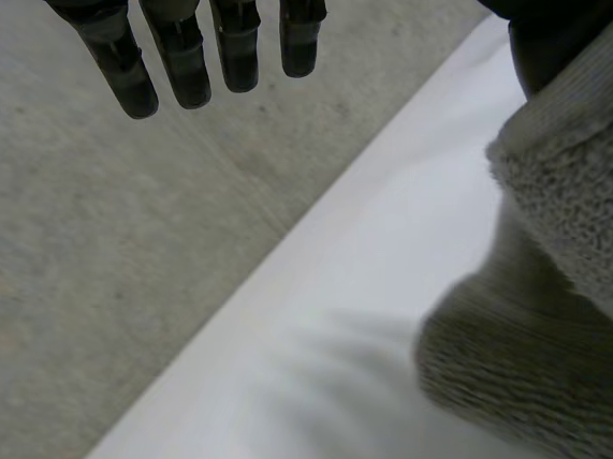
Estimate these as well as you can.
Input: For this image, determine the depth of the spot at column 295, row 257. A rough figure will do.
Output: 49cm
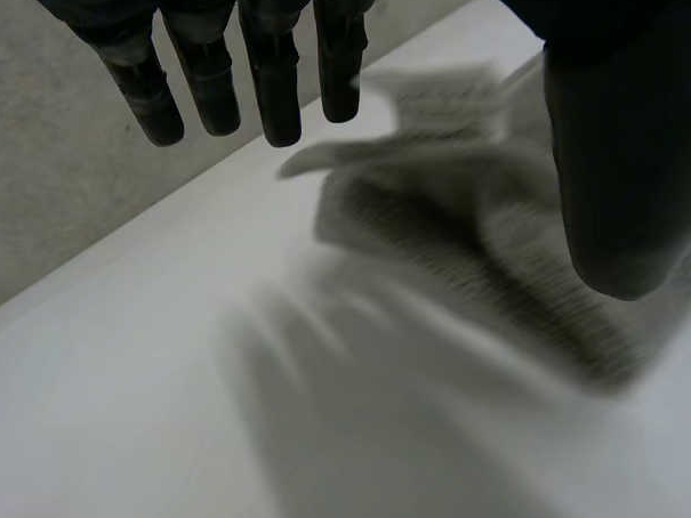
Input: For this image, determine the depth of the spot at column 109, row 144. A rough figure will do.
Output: 59cm
